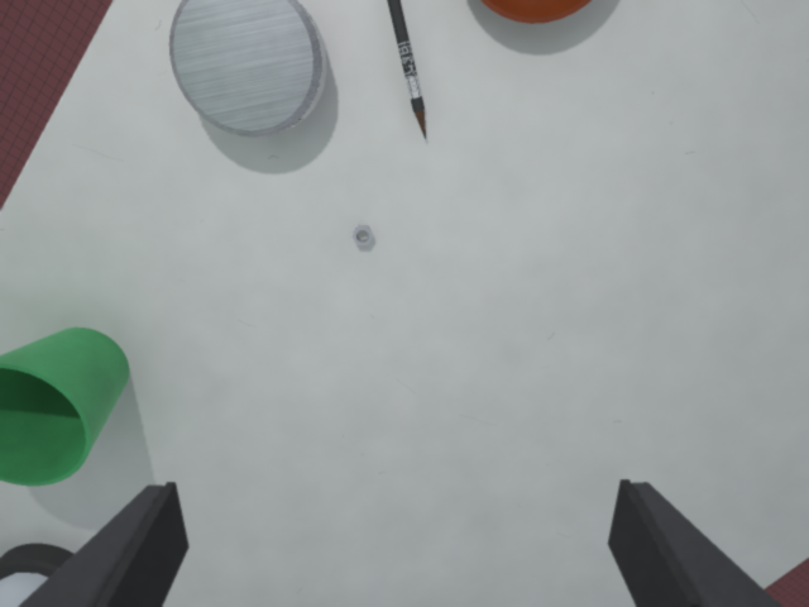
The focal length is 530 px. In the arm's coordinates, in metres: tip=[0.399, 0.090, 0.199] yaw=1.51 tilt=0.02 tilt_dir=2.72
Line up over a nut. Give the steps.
Nut: at (359, 240)
Going straight down, the gripper lands at: (395, 204)
Offset right in the picture ≈ -0.025 m
Offset up in the picture ≈ -0.025 m
Picture right, in the arm's axes = (cos(yaw), sin(yaw)) = (cos(1.51), sin(1.51)) = (0.061, 0.998)
Picture up, in the arm's axes = (-sin(yaw), cos(yaw)) = (-0.998, 0.061)
Move = offset right · picture right + offset up · picture up = -0.025 · (0.061, 0.998) + (-0.025) · (-0.998, 0.061) = (0.023, -0.026) m
Goal = tip + move = (0.399, 0.090) + (0.023, -0.026) = (0.422, 0.064) m
Distance to move = √(0.023² + (-0.026)²) = 0.035 m
Already lined up (within 0.02 m)? 0.035 ≥ 0.02, so no
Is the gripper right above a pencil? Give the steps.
Pencil: at (407, 61)
Going straight down, the gripper lands at: (395, 204)
Offset right in the picture ≈ 0.008 m
Offset up in the picture ≈ 0.088 m
Picture right, in the arm's axes = (cos(yaw), sin(yaw)) = (cos(1.51), sin(1.51)) = (0.061, 0.998)
Picture up, in the arm's axes = (-sin(yaw), cos(yaw)) = (-0.998, 0.061)
Move = offset right · picture right + offset up · picture up = 0.008 · (0.061, 0.998) + 0.088 · (-0.998, 0.061) = (-0.087, 0.013) m
Goal = tip + move = (0.399, 0.090) + (-0.087, 0.013) = (0.312, 0.103) m
Distance to move = √((-0.087)² + 0.013²) = 0.088 m
Lined up (within 0.02 m)? 0.088 ≥ 0.02, so no
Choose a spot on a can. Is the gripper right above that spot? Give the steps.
Can: at (248, 62)
Going straight down, the gripper lands at: (395, 204)
Offset right in the picture ≈ -0.081 m
Offset up in the picture ≈ 0.086 m
Picture right, in the arm's axes = (cos(yaw), sin(yaw)) = (cos(1.51), sin(1.51)) = (0.061, 0.998)
Picture up, in the arm's axes = (-sin(yaw), cos(yaw)) = (-0.998, 0.061)
Move = offset right · picture right + offset up · picture up = -0.081 · (0.061, 0.998) + 0.086 · (-0.998, 0.061) = (-0.091, -0.076) m
Goal = tip + move = (0.399, 0.090) + (-0.091, -0.076) = (0.308, 0.014) m
Distance to move = √((-0.091)² + (-0.076)²) = 0.119 m
Lined up (within 0.02 m)? 0.119 ≥ 0.02, so no
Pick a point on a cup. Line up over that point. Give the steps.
Cup: at (46, 415)
Going straight down, the gripper lands at: (395, 204)
Offset right in the picture ≈ -0.254 m
Offset up in the picture ≈ -0.148 m
Picture right, in the arm's axes = (cos(yaw), sin(yaw)) = (cos(1.51), sin(1.51)) = (0.061, 0.998)
Picture up, in the arm's axes = (-sin(yaw), cos(yaw)) = (-0.998, 0.061)
Move = offset right · picture right + offset up · picture up = -0.254 · (0.061, 0.998) + (-0.148) · (-0.998, 0.061) = (0.132, -0.263) m
Goal = tip + move = (0.399, 0.090) + (0.132, -0.263) = (0.531, -0.173) m
Distance to move = √(0.132² + (-0.263)²) = 0.294 m
Already lined up (within 0.02 m)? 0.294 ≥ 0.02, so no
